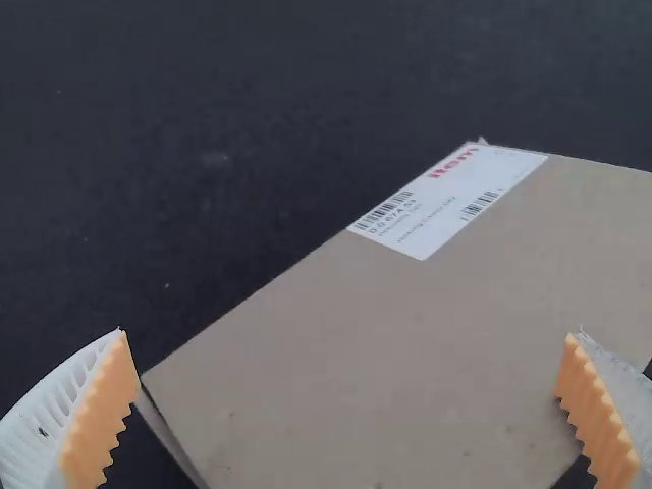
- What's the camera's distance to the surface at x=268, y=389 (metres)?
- 0.167 m.
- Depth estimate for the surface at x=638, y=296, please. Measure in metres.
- 0.157 m.
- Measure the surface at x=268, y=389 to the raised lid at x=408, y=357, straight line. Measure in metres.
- 0.044 m.
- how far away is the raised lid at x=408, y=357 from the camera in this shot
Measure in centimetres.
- 16.4 cm.
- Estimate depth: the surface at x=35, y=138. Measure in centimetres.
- 30.8 cm.
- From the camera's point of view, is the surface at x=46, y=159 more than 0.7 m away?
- No.
